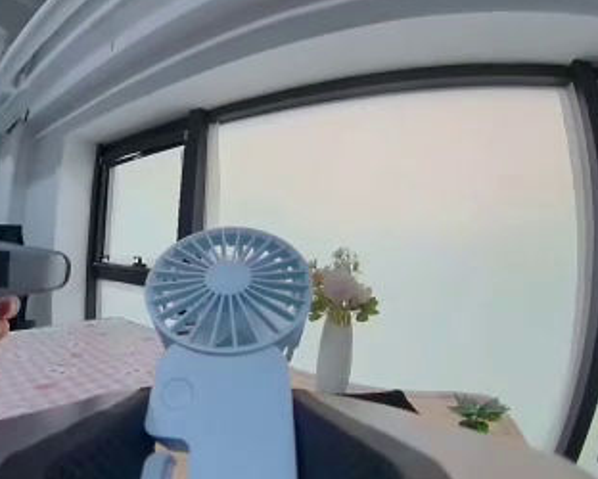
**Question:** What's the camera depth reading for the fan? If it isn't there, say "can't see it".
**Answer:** About 9.7 cm

